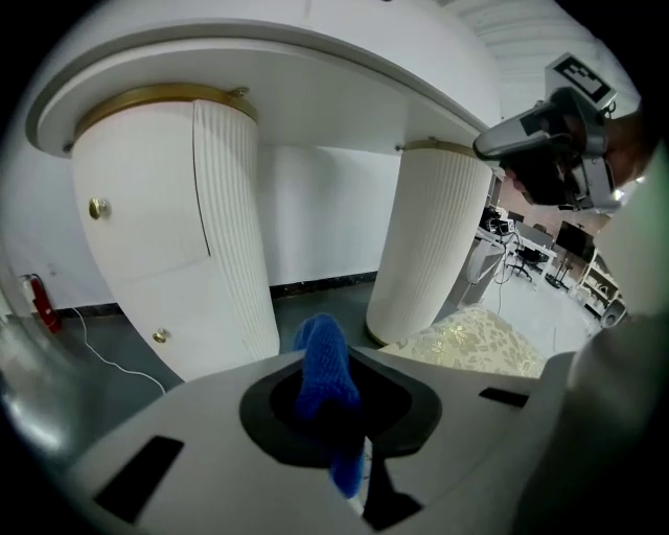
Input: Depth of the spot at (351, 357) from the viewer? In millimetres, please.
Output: Approx. 88 mm.
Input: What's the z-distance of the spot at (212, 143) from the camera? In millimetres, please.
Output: Approx. 151 mm.
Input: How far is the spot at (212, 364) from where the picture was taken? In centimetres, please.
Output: Approx. 27.6 cm.
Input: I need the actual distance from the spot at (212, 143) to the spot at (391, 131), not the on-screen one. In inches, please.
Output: Approx. 14.9 in.
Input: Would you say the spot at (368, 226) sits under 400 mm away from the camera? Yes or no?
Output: No.
